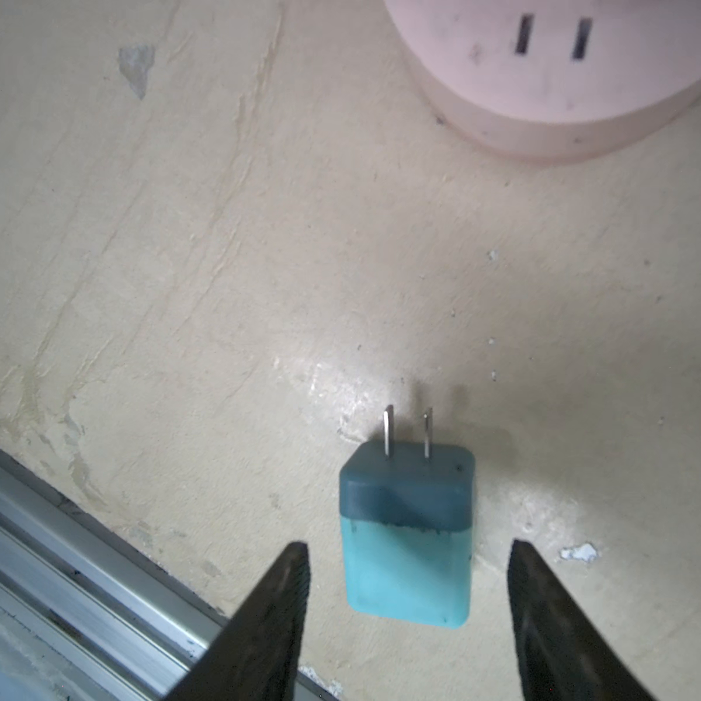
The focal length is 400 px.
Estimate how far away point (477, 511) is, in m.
0.139
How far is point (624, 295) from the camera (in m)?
0.119
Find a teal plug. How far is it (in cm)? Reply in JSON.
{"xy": [406, 485], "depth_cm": 11.5}
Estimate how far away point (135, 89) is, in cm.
14.6
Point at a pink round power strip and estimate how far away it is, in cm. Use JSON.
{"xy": [554, 79], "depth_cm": 9.0}
